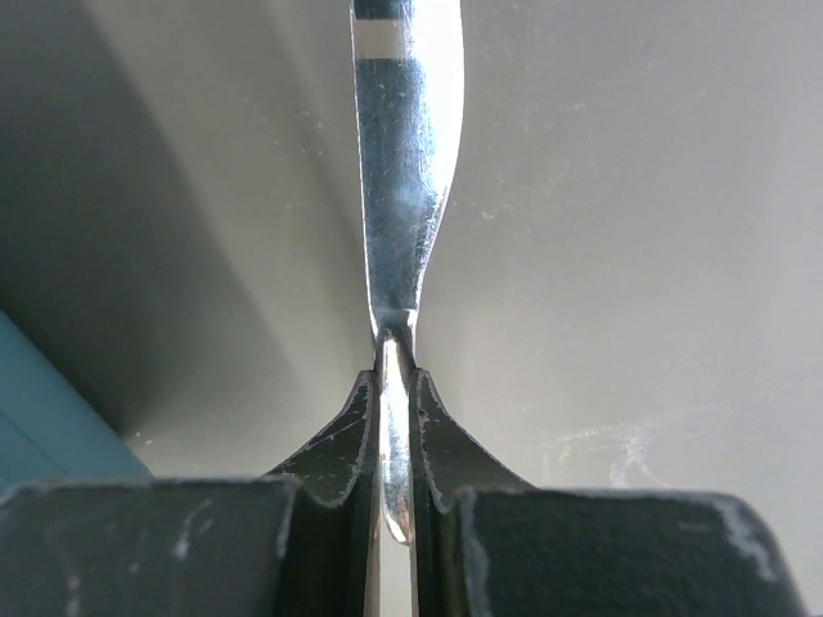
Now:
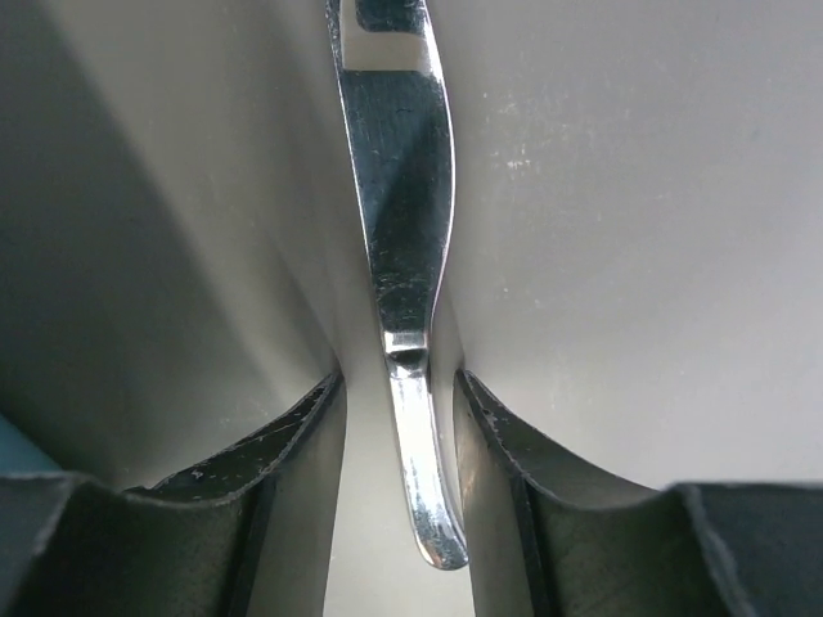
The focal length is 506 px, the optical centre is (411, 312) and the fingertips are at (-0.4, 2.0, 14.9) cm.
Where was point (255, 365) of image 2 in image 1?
[246, 295]
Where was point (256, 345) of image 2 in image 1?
[246, 274]
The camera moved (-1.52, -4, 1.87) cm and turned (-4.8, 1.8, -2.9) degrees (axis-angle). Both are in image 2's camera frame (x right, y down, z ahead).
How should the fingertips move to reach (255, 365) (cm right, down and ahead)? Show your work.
Match in image 1: (246, 295)
Lens distortion: small
With the camera's turn undone = (246, 295) rotated by (4.8, -1.8, 2.9) degrees = (229, 243)
Shift in y = 243 - 365 = -122 px
Pixels from centre = 243 - 312 = -69 px
Depth = (focal length * move down - pixels from centre * move ahead) / shift = (506 * (-4) - (-69) * 1.87) / (-122) = (-2024 - (-129.03)) / (-122) = -1894.97 / (-122) = 15.5 cm
Right of the camera = (x - centre x) * depth / focal length = (255 - 411) * 15.5 / 506 = -4.8 cm
Down from the camera = (y - centre y) * depth / focal length = (365 - 312) * 15.5 / 506 = 1.6 cm
Offset = (right, down, depth) - fingertips = (-4.8, 1.6, 15.5) - (-0.4, 2.0, 14.9) = (-4.4, -0.4, 0.6) cm
Would closing now pinch that exact spot? maybe
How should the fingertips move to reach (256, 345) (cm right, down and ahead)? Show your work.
Match in image 1: (246, 274)
Lens distortion: small
With the camera's turn undone = (246, 274) rotated by (4.8, -1.8, 2.9) degrees = (230, 221)
Shift in y = 221 - 345 = -124 px
Pixels from centre = 221 - 312 = -91 px
Depth = (focal length * move down - pixels from centre * move ahead) / shift = (506 * (-4) - (-91) * 1.87) / (-124) = (-2024 - (-170.17)) / (-124) = -1853.83 / (-124) = 15.0 cm
Right of the camera = (x - centre x) * depth / focal length = (256 - 411) * 15.0 / 506 = -4.6 cm
Down from the camera = (y - centre y) * depth / focal length = (345 - 312) * 15.0 / 506 = 1.0 cm
Offset = (right, down, depth) - fingertips = (-4.6, 1.0, 15.0) - (-0.4, 2.0, 14.9) = (-4.2, -1.0, 0.1) cm
Would closing now pinch that exact spot? maybe
